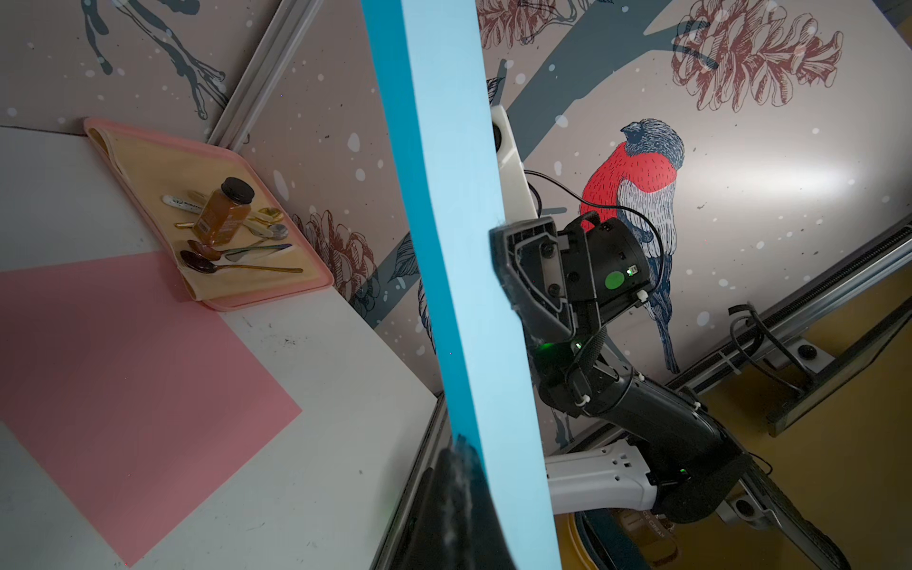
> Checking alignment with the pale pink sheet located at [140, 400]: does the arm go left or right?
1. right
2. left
2
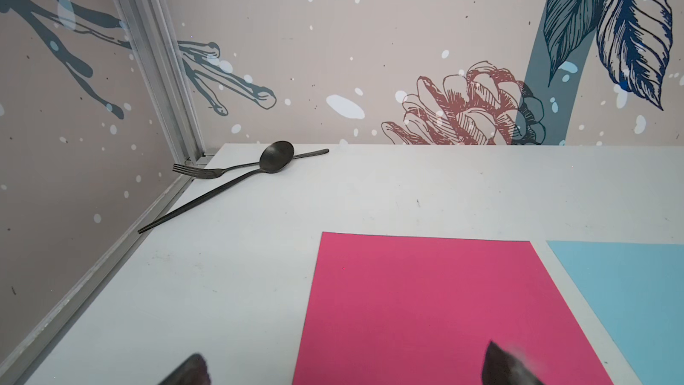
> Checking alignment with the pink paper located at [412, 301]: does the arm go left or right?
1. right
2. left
1
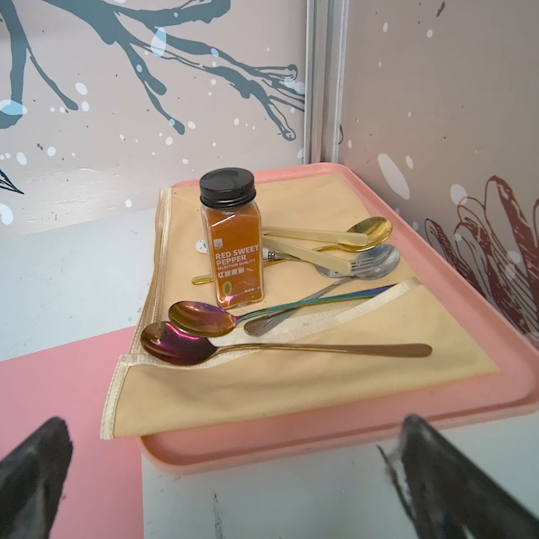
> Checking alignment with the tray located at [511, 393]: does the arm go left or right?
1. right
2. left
1
